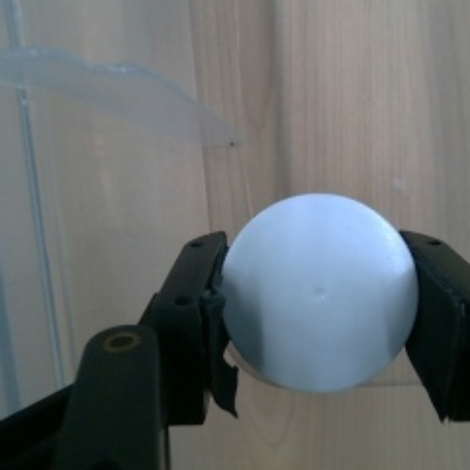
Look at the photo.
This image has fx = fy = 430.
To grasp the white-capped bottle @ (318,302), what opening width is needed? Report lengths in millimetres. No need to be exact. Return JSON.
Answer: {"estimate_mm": 38}
